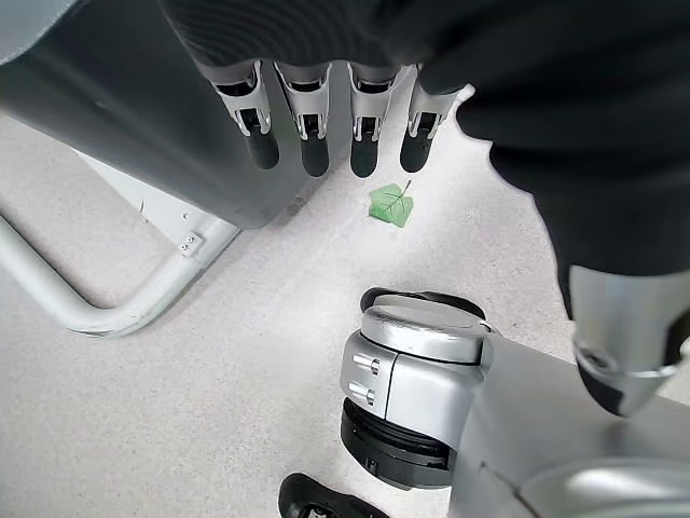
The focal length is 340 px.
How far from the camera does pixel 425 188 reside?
60.1 cm

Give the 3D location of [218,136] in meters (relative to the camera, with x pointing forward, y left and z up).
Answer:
(0.269, 0.107, 0.113)

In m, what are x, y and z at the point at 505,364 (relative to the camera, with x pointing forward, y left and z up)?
(0.176, -0.079, -0.045)

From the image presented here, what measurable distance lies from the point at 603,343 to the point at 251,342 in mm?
558

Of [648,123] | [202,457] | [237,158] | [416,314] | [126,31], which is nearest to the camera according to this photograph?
[648,123]

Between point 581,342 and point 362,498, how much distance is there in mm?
561

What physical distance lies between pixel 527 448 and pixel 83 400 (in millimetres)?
718

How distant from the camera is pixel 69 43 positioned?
0.456 feet

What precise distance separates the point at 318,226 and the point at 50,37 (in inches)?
18.88

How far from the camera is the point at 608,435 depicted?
0.109 metres

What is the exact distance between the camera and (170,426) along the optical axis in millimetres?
568

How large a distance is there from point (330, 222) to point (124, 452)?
52.2 centimetres

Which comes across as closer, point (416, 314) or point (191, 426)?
point (416, 314)

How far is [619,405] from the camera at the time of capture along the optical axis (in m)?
0.088

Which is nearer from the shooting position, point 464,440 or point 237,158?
point 464,440

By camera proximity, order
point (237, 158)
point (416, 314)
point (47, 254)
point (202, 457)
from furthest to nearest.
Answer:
1. point (47, 254)
2. point (202, 457)
3. point (237, 158)
4. point (416, 314)

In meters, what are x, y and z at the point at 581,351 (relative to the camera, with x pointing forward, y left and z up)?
(0.084, -0.057, -0.018)

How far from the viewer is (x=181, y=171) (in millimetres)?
277

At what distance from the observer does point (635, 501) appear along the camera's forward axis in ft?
0.298

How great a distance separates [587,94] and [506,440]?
0.411 feet

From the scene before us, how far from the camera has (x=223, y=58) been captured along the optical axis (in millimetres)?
79

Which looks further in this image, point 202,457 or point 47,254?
point 47,254

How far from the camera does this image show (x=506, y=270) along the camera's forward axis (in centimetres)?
55.3
